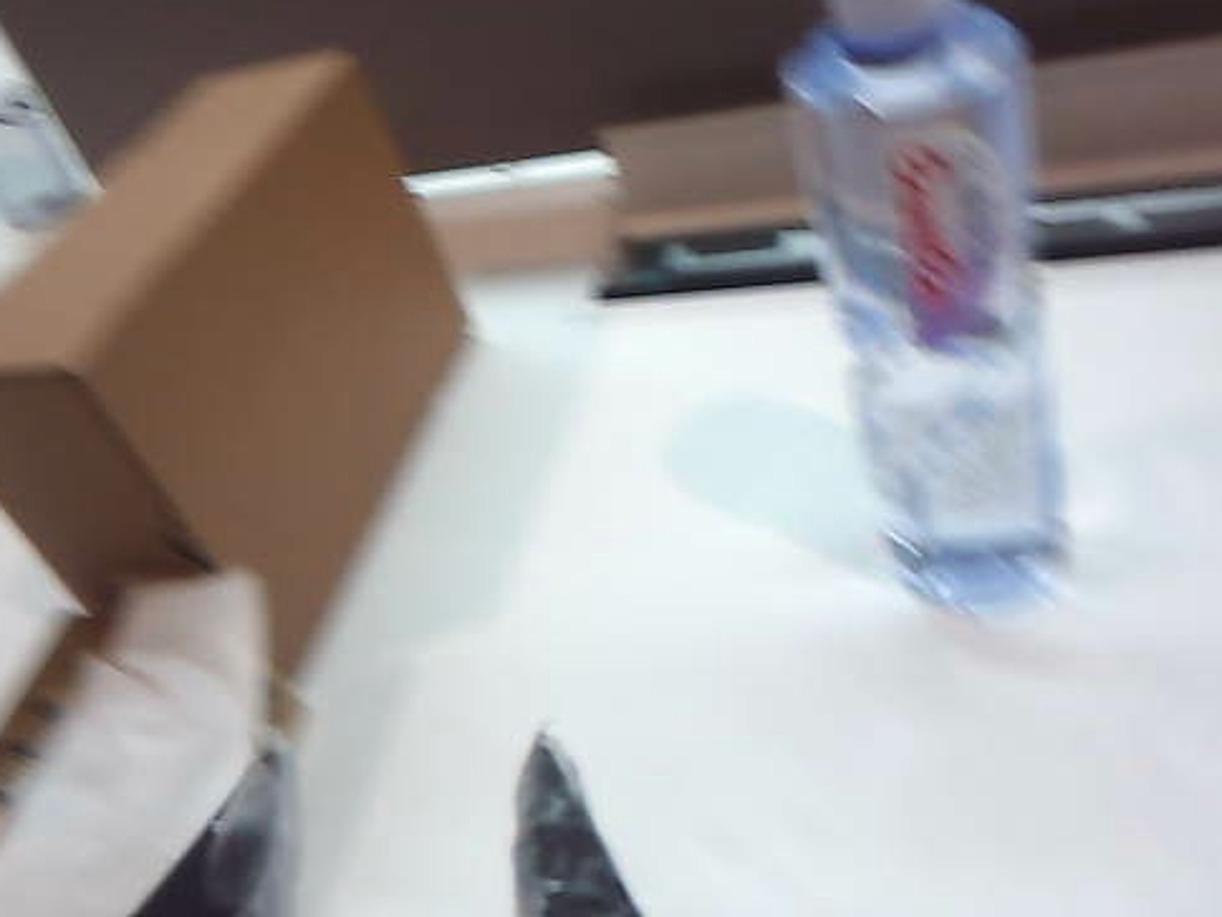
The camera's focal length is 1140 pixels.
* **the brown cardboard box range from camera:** 44.0 cm
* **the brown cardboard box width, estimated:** 23.8 cm
